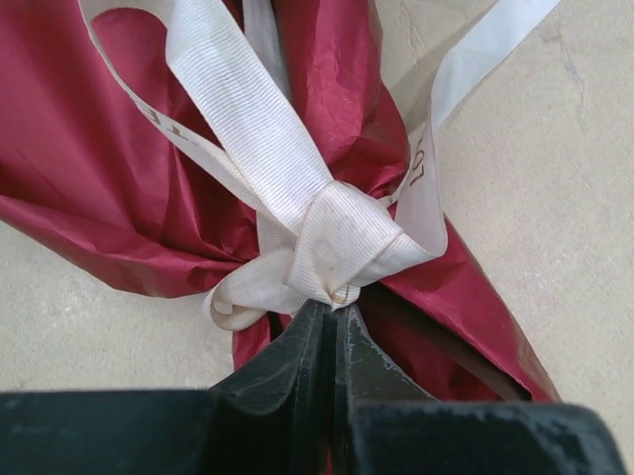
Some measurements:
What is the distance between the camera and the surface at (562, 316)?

Somewhere near 22.1 cm.

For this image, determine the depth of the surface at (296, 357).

Approximately 9.1 cm.

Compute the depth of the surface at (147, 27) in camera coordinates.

The depth is 16.4 cm.

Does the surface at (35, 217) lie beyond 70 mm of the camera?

yep

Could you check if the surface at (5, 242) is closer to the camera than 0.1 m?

nope

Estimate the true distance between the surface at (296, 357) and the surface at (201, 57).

Somewhere around 9.7 cm.

